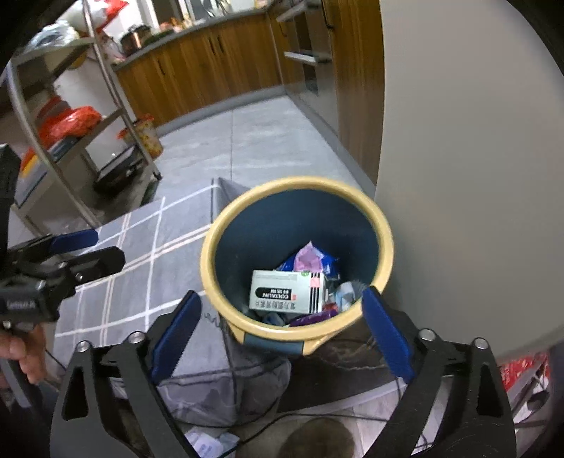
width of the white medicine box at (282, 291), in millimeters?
Around 72 mm.
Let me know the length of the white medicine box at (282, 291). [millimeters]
Around 135 mm.
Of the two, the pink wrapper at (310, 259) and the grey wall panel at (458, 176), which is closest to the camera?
The grey wall panel.
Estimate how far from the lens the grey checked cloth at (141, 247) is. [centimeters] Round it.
Around 38 cm.
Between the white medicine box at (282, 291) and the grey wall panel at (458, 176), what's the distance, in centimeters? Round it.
Around 31 cm.
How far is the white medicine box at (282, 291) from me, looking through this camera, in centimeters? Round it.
Around 36 cm.
